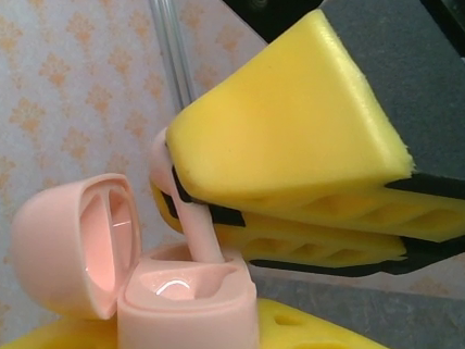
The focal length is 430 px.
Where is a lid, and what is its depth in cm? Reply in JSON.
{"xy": [75, 234], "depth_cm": 6.3}
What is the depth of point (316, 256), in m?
0.108
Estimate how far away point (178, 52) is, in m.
0.866
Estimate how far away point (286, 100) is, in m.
0.074
